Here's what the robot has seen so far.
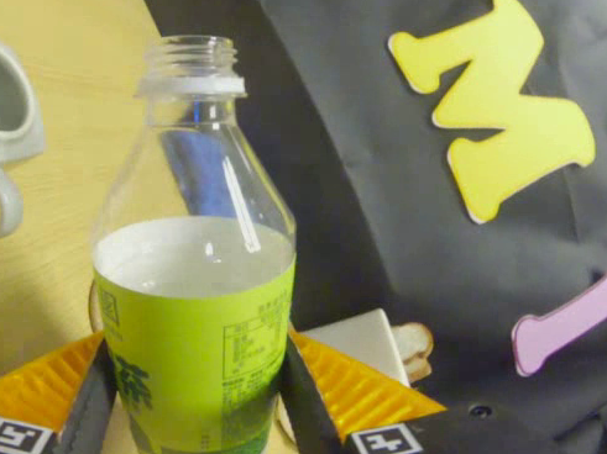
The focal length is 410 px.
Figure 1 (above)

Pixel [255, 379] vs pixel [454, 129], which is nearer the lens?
pixel [255, 379]

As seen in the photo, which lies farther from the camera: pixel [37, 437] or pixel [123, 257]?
pixel [123, 257]

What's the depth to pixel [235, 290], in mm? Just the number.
99

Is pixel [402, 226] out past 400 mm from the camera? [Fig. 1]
yes

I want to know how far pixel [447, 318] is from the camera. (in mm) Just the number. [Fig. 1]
638

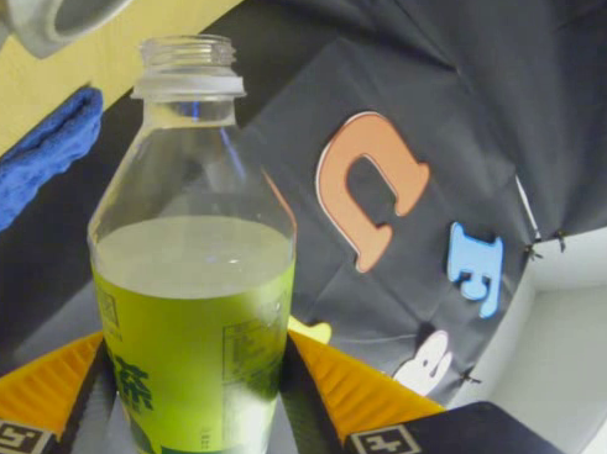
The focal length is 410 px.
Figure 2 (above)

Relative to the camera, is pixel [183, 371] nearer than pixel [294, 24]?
yes

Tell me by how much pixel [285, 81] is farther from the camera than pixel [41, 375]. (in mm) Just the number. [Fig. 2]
620

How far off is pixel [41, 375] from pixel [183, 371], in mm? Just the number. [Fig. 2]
43

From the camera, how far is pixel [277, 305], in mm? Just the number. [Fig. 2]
110

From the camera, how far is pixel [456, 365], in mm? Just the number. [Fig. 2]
1176

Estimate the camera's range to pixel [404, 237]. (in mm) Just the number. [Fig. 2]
989

